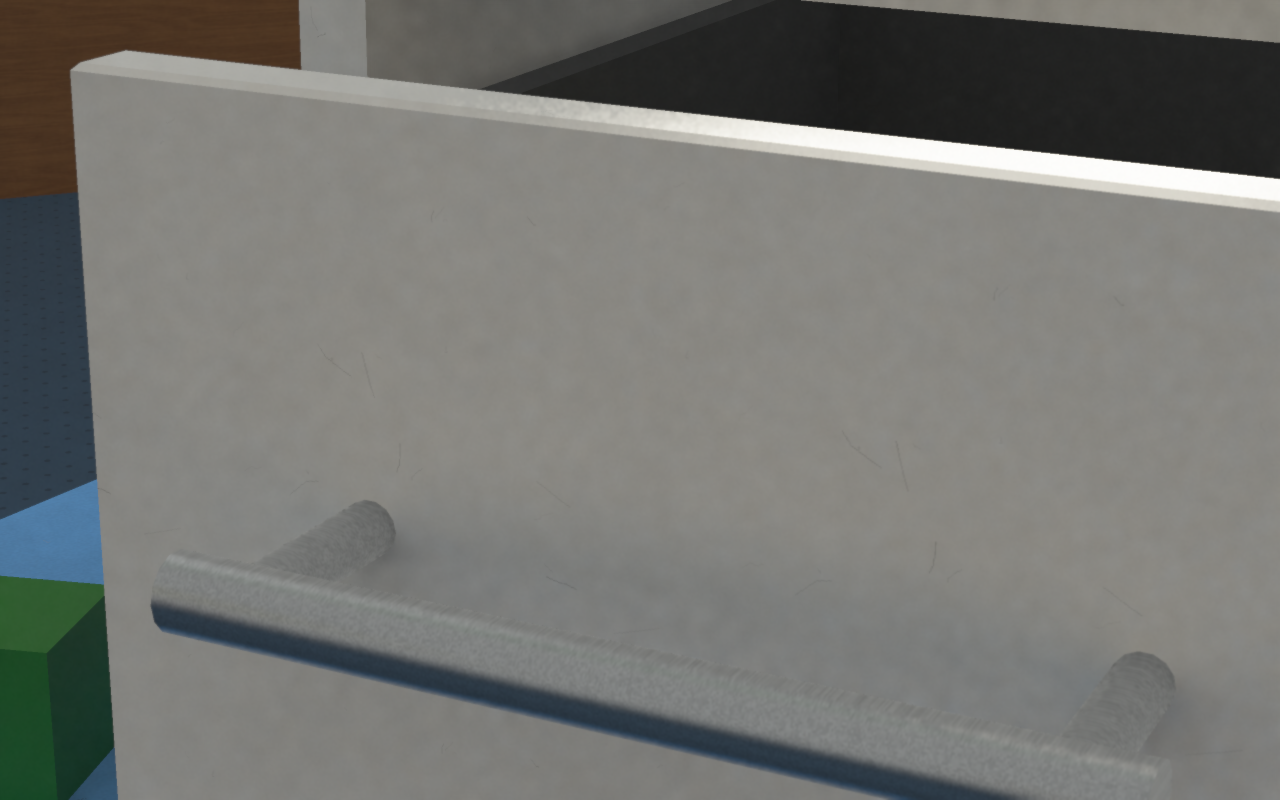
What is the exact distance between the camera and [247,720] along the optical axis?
35.7cm

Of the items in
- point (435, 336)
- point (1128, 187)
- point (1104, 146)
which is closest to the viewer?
point (1128, 187)

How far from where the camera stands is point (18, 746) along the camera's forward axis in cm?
41.3

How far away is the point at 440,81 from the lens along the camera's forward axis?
0.440 meters

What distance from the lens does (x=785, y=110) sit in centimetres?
54.0

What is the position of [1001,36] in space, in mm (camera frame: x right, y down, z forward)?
(79, -80, 546)

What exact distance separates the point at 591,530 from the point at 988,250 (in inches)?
2.66

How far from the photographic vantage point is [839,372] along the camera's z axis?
29.8cm

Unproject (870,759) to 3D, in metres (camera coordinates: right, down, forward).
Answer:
(0.025, 0.039, 0.270)

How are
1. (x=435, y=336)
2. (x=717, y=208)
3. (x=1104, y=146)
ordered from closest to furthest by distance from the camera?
(x=717, y=208) < (x=435, y=336) < (x=1104, y=146)

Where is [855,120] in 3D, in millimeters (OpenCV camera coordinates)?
(49, -64, 567)

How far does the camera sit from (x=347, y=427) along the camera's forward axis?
334 millimetres

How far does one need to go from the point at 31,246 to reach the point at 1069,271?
10.622 ft

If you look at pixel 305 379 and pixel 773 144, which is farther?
pixel 305 379

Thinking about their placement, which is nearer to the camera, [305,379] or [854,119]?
[305,379]

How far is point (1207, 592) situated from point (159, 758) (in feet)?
0.531

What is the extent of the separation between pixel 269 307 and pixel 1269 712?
0.460ft

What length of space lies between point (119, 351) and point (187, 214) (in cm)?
2.5

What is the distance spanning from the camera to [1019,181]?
28.1 centimetres

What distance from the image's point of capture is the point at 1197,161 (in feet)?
1.751

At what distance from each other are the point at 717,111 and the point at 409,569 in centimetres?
19.6

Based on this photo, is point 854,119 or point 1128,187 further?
point 854,119

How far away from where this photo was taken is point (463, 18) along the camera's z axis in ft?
1.455
